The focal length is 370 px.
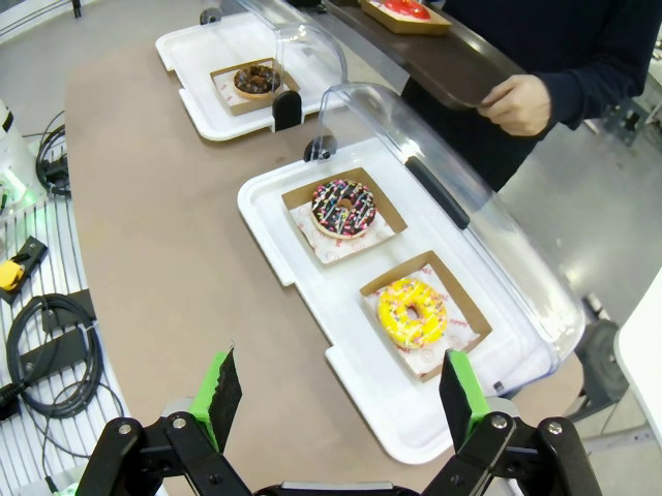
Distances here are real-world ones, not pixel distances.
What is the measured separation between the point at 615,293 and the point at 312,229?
1.99m

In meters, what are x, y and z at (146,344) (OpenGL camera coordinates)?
(-0.238, -0.114, -0.434)

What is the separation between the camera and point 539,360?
460 mm

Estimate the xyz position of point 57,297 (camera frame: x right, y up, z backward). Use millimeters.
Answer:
(-511, -77, -566)

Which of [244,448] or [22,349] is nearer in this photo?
[244,448]

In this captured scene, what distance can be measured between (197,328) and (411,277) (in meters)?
0.29

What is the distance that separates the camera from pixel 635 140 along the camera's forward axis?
2.54 metres

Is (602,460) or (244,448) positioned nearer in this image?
(244,448)

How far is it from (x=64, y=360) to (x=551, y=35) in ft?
3.32

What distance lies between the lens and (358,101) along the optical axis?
424mm

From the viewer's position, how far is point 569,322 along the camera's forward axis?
32.8cm

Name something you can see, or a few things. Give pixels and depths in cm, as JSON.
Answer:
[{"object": "yellow donut", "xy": [411, 312], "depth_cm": 46.6}, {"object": "sprinkled donut", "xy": [344, 207], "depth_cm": 52.7}]

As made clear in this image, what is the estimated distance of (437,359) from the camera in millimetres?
455

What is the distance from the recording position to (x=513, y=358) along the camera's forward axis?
46.7 cm

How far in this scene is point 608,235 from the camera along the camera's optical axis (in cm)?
187.4

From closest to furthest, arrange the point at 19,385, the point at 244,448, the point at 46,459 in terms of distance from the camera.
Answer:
the point at 244,448, the point at 46,459, the point at 19,385

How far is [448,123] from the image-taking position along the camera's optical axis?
2.537 ft

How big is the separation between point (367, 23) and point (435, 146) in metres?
0.34
